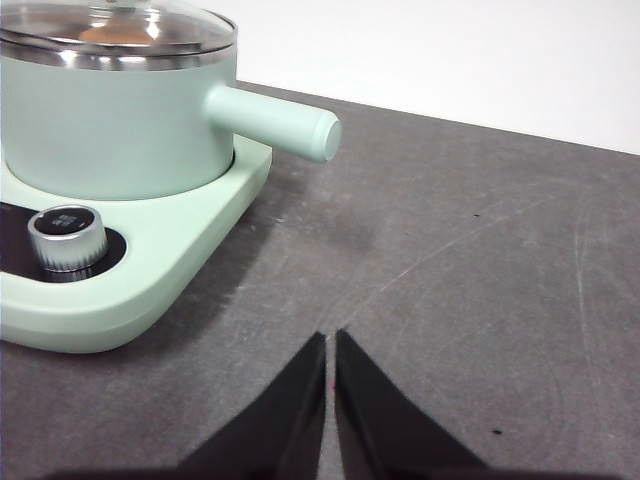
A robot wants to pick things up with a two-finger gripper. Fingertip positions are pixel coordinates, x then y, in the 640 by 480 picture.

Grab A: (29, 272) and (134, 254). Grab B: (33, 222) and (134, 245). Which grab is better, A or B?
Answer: B

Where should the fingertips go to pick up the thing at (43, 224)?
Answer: [[7, 255], [127, 236]]

